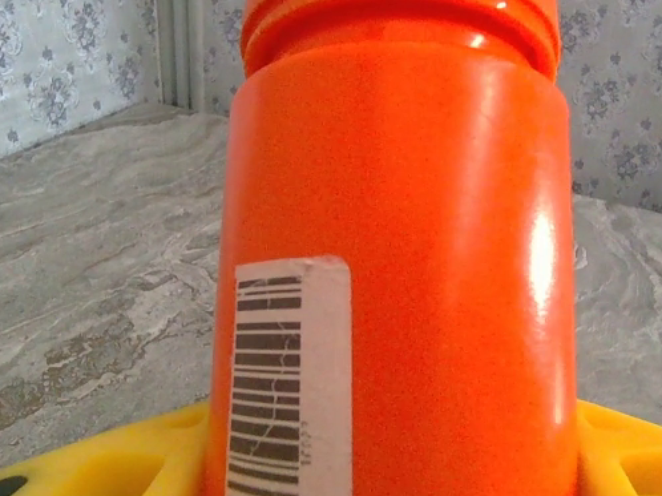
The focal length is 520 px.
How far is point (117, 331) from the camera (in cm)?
30.9
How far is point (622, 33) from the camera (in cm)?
57.4
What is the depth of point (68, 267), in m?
0.352
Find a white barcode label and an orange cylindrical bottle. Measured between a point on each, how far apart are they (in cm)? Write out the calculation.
White barcode label: at (290, 390), depth ≈ 5.6 cm
Orange cylindrical bottle: at (399, 150), depth ≈ 5.7 cm
Gap in the image plane ≈ 2.8 cm
Depth gap = 5.7 - 5.6 = 0.1 cm
Straight-line distance = √(gap in the image plane² + depth gap²) = √(2.8² + 0.1²) = 2.8 cm
